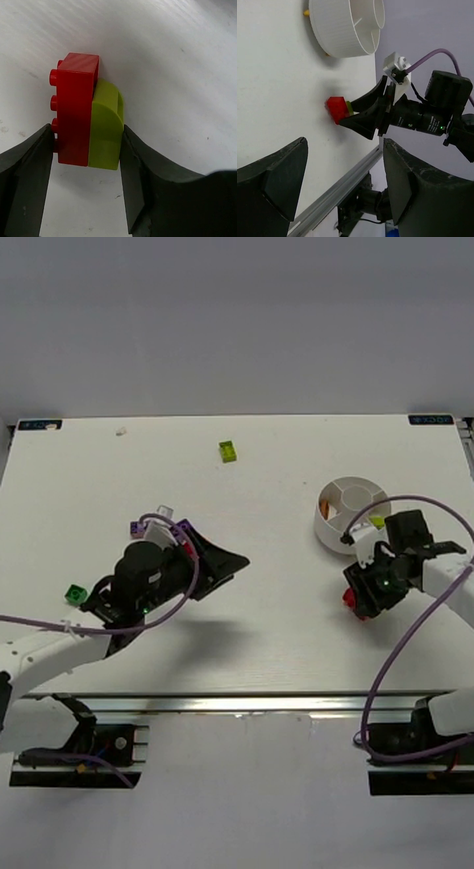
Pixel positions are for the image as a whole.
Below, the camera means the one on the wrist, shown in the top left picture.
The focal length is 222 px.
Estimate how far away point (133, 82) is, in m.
0.151
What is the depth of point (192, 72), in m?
0.144
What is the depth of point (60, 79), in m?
0.117
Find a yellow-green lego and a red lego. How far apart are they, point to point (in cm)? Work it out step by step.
Yellow-green lego: pixel (106, 124), depth ≈ 12.6 cm
Red lego: pixel (76, 107), depth ≈ 12.3 cm
Difference across the image ≈ 1.9 cm
Depth difference = 12.6 - 12.3 = 0.3 cm
Straight-line distance = √(difference across the image² + depth difference²) = √(1.9² + 0.3²) = 1.9 cm
